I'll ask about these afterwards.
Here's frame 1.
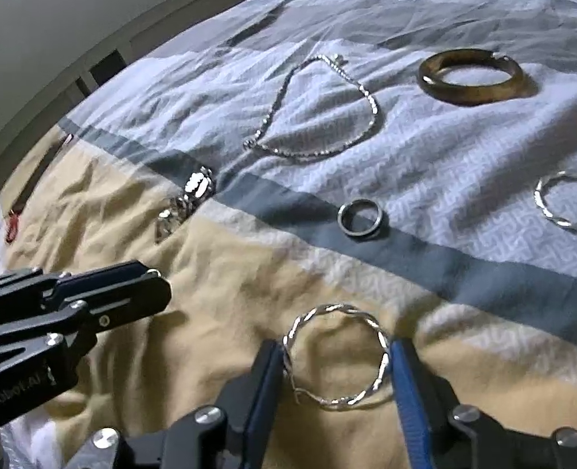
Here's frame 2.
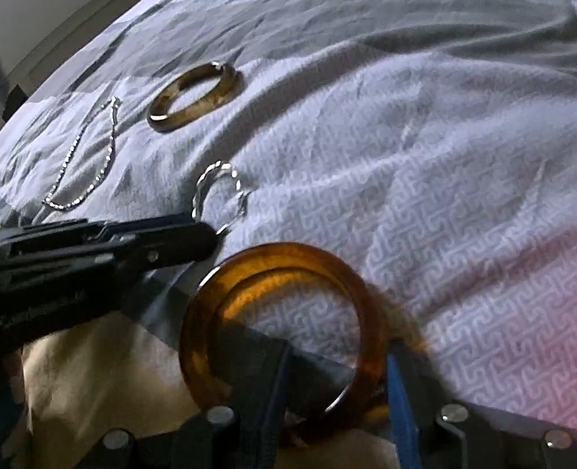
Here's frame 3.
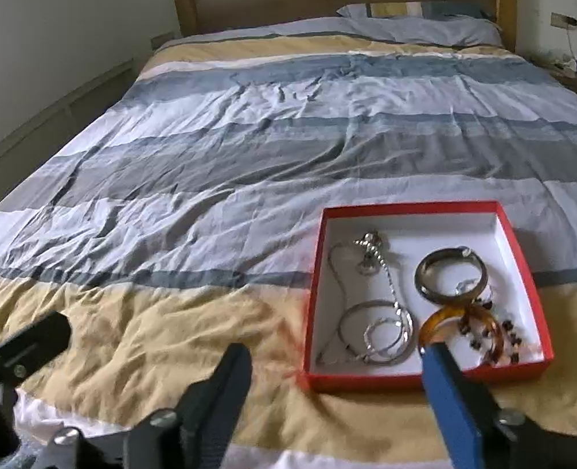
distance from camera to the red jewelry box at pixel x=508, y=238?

Around 12.4 in.

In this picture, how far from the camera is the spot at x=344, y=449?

It's 8.7 in away.

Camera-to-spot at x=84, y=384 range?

Roughly 11.7 in.

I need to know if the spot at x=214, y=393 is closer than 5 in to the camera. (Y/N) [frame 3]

Y

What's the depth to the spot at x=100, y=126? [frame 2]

It's about 11.5 in away.

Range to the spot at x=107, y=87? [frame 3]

73.0 in, roughly.

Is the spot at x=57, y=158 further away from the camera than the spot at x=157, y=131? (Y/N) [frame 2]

Y

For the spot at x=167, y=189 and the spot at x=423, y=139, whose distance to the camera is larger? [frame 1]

Looks like the spot at x=167, y=189.

